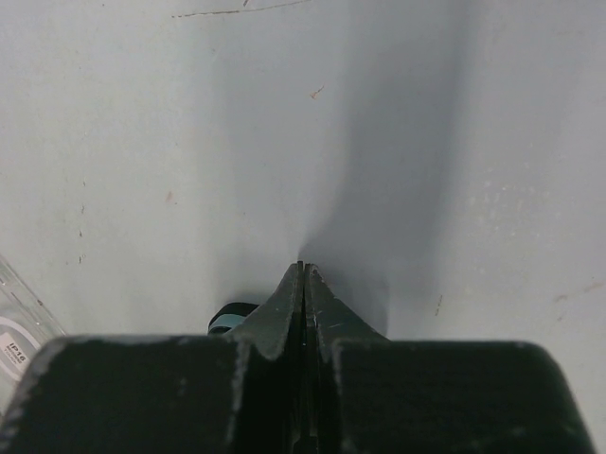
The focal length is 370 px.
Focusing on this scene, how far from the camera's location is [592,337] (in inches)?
4.92

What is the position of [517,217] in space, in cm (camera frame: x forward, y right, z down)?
(11.8, 6.8, -0.4)

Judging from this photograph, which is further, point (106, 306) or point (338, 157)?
point (106, 306)

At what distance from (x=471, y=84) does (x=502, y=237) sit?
0.165ft

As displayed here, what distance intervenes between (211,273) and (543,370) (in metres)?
0.151

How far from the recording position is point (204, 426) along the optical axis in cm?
3.0

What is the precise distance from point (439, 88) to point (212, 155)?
0.281ft

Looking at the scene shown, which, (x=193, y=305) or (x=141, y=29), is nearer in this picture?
(x=141, y=29)

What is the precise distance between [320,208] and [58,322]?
0.617ft

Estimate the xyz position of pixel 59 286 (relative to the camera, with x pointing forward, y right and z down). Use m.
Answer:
(0.209, -0.141, 0.032)

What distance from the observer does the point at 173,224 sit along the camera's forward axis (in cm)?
16.5

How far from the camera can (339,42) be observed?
0.379 ft

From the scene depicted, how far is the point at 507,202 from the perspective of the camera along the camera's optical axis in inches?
4.63

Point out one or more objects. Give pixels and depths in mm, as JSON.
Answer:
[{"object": "small label", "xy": [15, 353], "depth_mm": 236}]

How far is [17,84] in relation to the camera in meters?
0.163

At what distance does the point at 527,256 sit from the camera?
12.2 cm

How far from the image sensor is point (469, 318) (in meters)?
0.137

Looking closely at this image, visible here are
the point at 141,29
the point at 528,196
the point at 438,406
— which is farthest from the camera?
the point at 141,29
